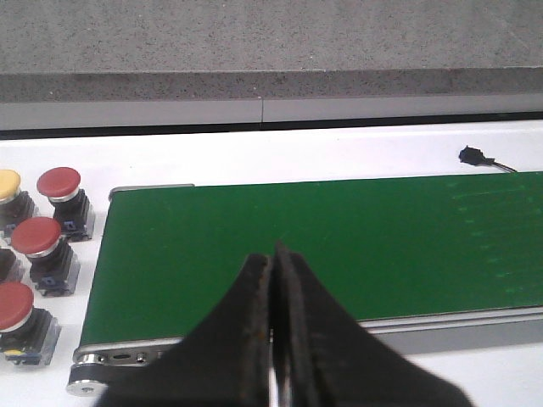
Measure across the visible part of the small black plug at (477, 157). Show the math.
Actual span: about 4.4 cm
Edge pixels: (460, 152), (494, 162)
Span in the image = sqrt((494 - 460)^2 + (162 - 152)^2) = 35 px
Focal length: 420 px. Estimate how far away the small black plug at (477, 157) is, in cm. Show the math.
Distance = focal length * actual span / span in the image = 420 * 4.4 / 35 = 52.8 cm
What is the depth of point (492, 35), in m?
0.604
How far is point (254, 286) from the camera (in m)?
0.092
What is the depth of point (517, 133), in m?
0.602
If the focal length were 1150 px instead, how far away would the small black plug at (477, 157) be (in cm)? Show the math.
Distance = focal length * actual span / span in the image = 1150 * 4.4 / 35 = 144.6 cm
